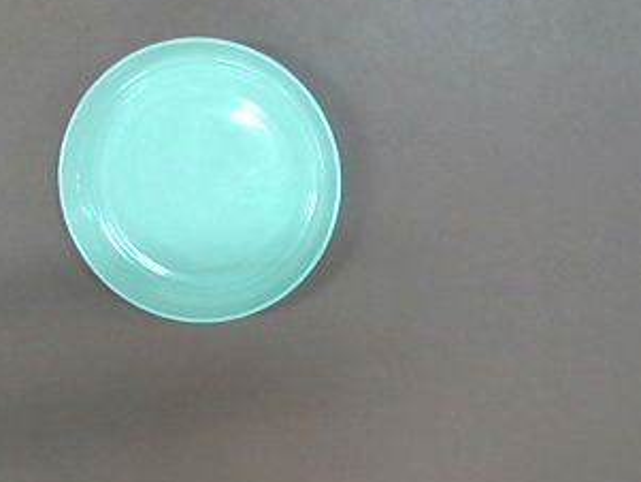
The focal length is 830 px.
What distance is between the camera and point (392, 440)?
62.7 cm

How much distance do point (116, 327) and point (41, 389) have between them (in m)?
0.078

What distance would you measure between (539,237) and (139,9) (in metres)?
0.329

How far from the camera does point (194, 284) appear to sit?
60.2 centimetres

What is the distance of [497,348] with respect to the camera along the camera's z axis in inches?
24.22

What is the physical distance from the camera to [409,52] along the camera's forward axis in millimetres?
585

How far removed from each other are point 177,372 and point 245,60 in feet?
0.773

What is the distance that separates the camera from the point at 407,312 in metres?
0.612

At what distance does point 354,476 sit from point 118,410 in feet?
0.622

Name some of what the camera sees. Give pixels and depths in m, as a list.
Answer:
- green plate (201, 180): 0.596 m

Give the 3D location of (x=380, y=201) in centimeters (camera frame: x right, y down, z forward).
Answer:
(4.3, -2.8, 60.0)

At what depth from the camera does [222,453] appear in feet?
2.070

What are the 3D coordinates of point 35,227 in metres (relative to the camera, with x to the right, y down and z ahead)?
(-0.212, -0.010, 0.607)

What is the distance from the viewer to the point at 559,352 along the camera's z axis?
24.20 inches

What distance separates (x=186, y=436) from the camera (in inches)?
24.77
